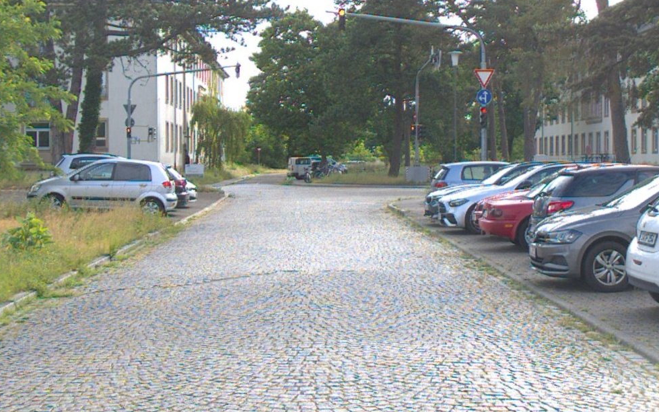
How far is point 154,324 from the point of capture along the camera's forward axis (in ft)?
34.2

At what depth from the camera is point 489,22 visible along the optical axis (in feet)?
204

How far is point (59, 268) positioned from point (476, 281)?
5497 millimetres

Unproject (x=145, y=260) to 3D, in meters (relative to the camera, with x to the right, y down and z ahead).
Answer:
(-2.95, 0.84, 17.56)

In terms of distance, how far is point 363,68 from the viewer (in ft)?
227

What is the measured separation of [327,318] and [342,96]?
61.9 metres

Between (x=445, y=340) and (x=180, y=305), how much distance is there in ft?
11.8

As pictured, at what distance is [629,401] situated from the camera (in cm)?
707

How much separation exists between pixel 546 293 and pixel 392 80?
61.7 meters

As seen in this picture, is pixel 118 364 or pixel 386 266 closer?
pixel 118 364

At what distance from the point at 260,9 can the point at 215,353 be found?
44067 mm

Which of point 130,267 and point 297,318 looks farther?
point 130,267

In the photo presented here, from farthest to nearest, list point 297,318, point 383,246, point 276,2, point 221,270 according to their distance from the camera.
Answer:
point 276,2 → point 383,246 → point 221,270 → point 297,318

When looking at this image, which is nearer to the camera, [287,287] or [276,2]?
[287,287]

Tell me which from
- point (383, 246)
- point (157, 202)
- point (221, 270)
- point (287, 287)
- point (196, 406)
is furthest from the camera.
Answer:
point (157, 202)

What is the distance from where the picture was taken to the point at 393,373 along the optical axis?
7.73 meters

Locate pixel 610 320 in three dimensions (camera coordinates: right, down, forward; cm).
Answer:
(283, 110, 1092)

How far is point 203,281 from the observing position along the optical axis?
1409 cm

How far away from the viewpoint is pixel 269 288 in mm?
13003

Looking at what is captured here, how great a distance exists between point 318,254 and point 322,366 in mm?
9580

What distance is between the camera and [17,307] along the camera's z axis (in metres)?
11.9

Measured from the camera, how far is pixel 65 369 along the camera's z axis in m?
8.10

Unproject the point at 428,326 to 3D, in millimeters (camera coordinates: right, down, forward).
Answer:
(930, 1075, 10228)
